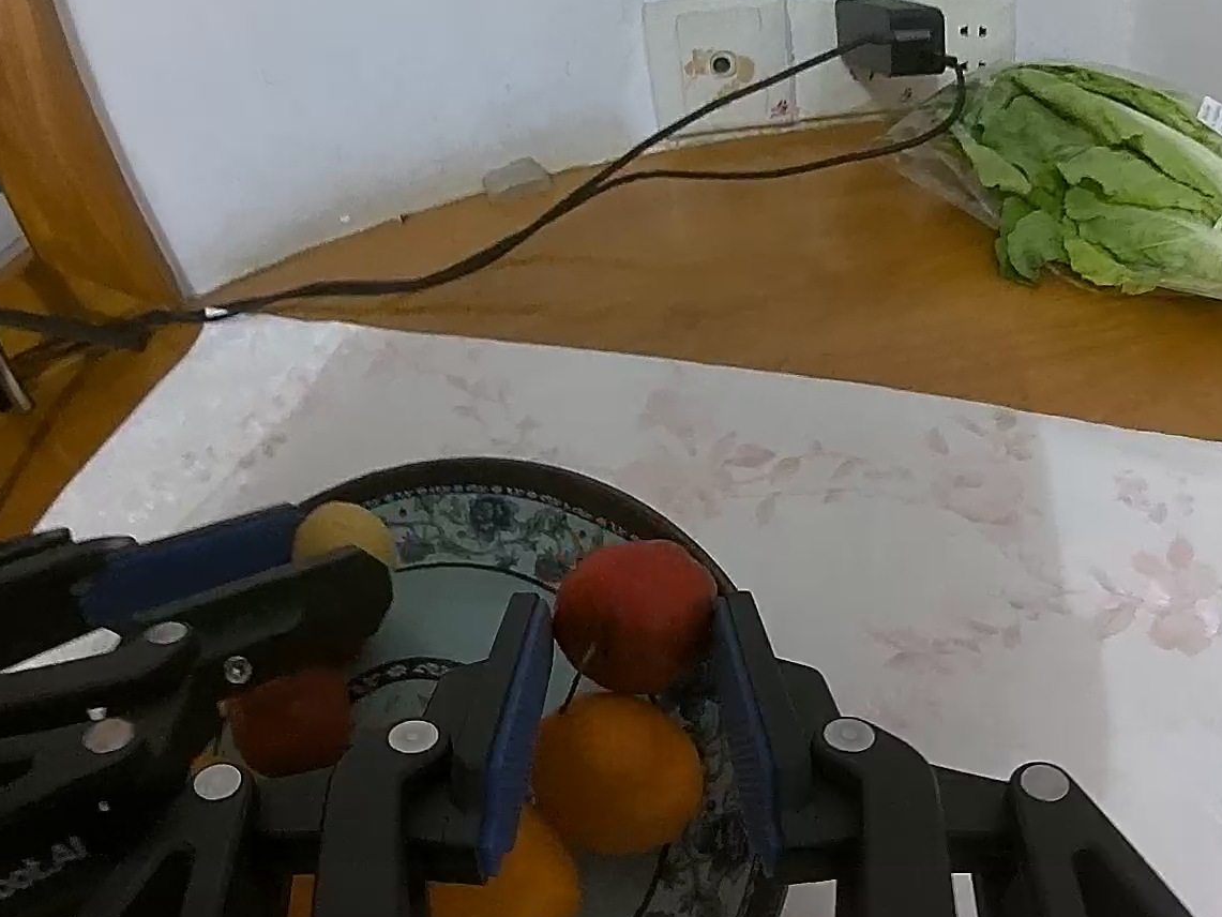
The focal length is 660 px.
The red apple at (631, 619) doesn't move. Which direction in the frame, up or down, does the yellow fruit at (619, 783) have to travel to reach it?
up
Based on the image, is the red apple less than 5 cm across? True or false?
True
